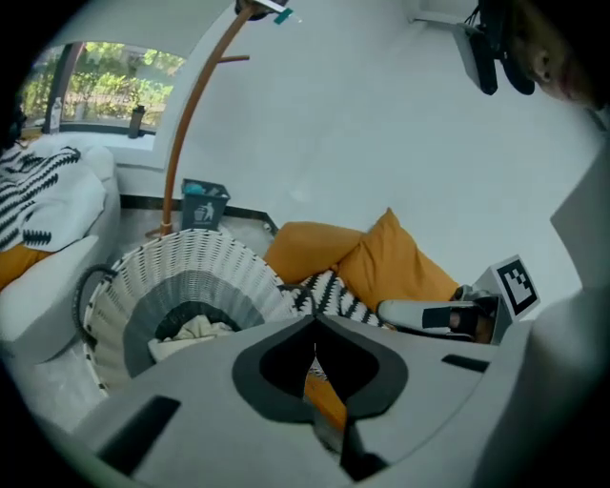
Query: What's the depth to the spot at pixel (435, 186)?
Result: 598 mm.
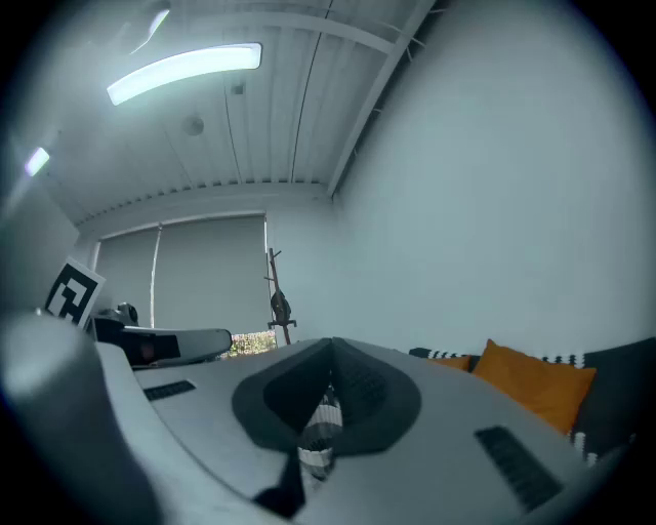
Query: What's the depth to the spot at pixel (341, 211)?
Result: 2091 mm.
